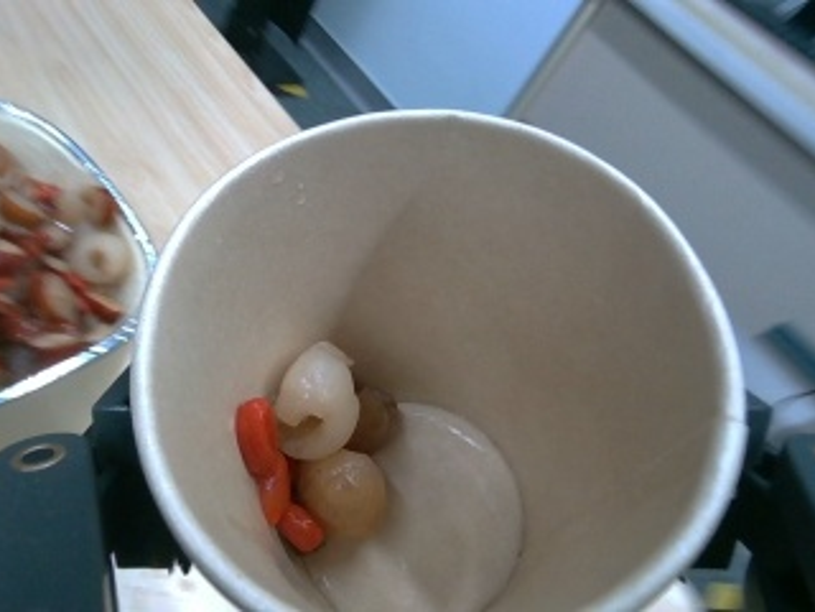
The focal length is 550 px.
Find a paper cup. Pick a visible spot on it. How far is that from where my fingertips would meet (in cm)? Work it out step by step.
Where the fingertips would meet: pixel (398, 347), depth ≈ 11.2 cm
Paper cup: pixel (426, 235), depth ≈ 11.4 cm
Forward = object depth - fingertip depth = 11.4 - 11.2 = 0.2 cm
Right of the fingertips ≈ 0.6 cm
Down from the fingertips ≈ -2.3 cm
Straight-line distance = sqrt(forward^2 + right^2 + down^2) = sqrt(0.2^2 + 0.6^2 + (-2.3)^2) = 2.4 cm
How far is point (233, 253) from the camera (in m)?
0.089
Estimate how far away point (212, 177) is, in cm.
45.4
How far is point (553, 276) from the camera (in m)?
0.099
